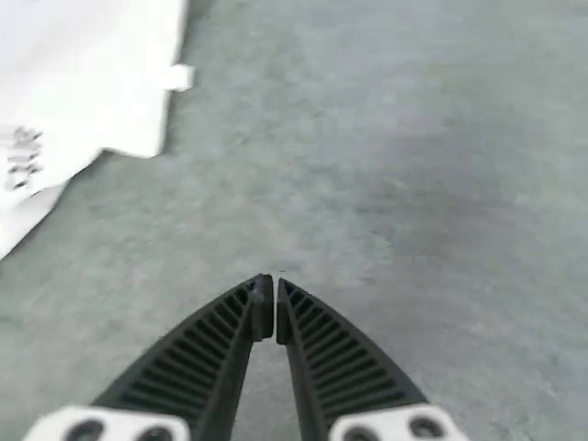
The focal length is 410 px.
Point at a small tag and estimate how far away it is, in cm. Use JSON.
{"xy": [180, 77], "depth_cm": 27.4}
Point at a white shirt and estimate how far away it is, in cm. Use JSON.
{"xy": [83, 83], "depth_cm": 26.2}
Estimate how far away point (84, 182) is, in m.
0.266
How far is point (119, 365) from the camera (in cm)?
27.5
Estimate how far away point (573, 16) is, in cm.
32.7
